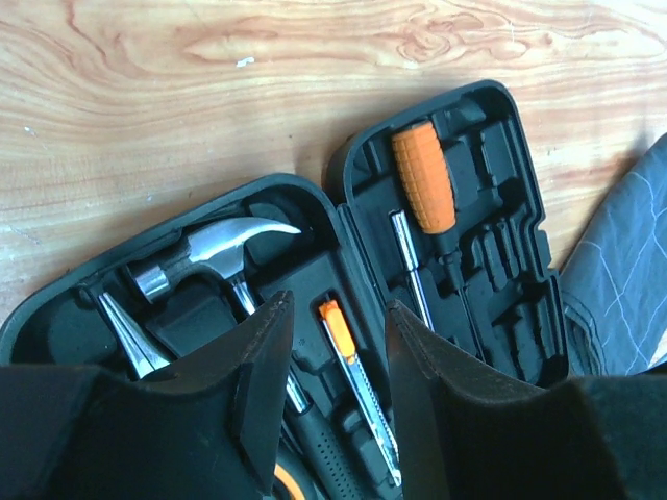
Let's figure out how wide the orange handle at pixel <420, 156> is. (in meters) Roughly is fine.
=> Roughly 0.03m.
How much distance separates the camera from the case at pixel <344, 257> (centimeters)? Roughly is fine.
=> 20cm.
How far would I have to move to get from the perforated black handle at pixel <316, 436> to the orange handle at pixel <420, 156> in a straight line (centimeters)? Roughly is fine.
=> It's about 16cm.
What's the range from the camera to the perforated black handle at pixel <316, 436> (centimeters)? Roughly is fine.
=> 21cm.
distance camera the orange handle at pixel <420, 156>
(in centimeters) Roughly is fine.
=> It's about 22cm away.
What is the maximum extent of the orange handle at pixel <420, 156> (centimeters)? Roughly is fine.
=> 6cm.
